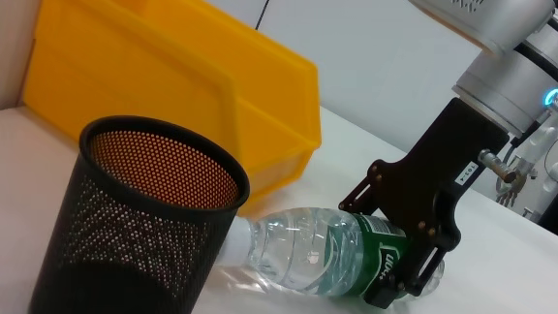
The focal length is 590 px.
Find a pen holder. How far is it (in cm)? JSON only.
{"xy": [137, 245], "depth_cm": 26.7}
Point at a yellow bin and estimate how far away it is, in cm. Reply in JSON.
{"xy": [195, 79], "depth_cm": 41.0}
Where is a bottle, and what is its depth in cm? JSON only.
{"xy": [301, 254], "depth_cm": 37.5}
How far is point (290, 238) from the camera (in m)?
0.37
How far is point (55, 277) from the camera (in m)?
0.28
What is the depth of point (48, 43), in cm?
45.1
